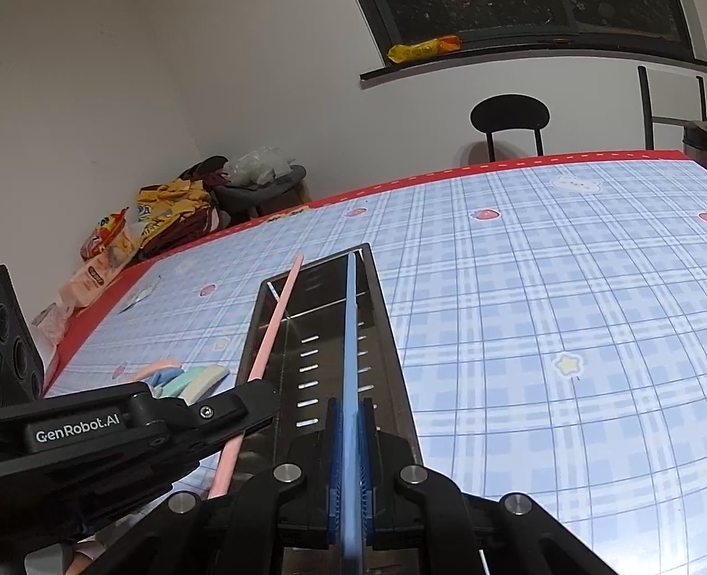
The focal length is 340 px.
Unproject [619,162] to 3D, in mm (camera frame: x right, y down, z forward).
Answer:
(381, -191, 355)

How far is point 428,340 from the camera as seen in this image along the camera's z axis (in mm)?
224

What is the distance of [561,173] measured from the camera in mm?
372

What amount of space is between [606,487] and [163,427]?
0.182m

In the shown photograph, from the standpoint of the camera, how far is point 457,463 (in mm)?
146

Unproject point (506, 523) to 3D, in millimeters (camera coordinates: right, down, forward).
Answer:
(34, 51, 56)

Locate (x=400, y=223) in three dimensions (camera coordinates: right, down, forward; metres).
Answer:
(0.054, -0.074, 0.387)

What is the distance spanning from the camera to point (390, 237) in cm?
36.5

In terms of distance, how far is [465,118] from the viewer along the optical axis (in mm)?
1047

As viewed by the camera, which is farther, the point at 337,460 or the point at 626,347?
the point at 626,347

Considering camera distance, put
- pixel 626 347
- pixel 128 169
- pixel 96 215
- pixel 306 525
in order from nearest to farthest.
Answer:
pixel 306 525 → pixel 626 347 → pixel 96 215 → pixel 128 169

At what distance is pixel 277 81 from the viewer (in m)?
1.091

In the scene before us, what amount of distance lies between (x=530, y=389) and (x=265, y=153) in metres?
1.098

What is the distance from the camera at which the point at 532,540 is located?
0.161 feet

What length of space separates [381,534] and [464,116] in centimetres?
124.2

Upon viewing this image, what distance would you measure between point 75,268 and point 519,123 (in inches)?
53.80

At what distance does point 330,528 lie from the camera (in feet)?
0.205

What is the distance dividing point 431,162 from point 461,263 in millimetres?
1012

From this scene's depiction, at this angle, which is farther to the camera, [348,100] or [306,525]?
[348,100]

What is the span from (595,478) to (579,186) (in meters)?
0.344

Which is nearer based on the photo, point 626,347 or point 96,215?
point 626,347

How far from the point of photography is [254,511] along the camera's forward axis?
0.199ft

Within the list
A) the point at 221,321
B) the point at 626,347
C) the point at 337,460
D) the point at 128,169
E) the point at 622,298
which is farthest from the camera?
the point at 128,169
